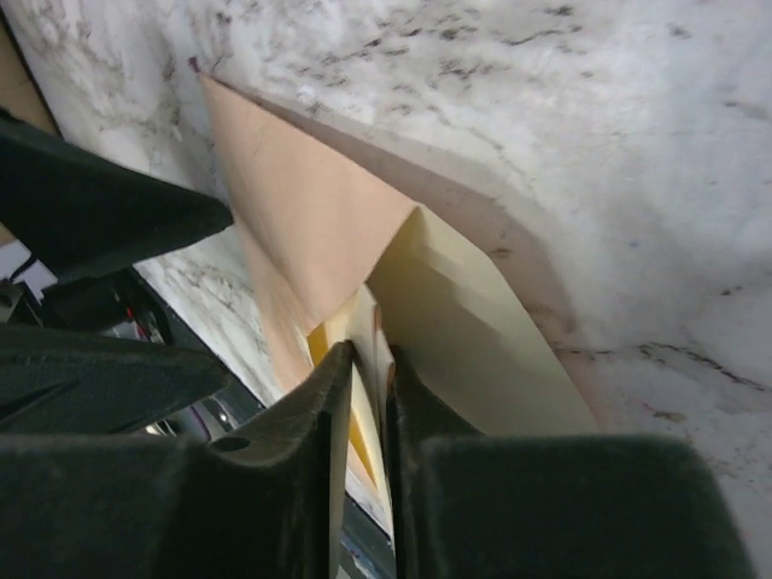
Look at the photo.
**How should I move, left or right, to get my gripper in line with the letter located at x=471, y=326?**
Right.

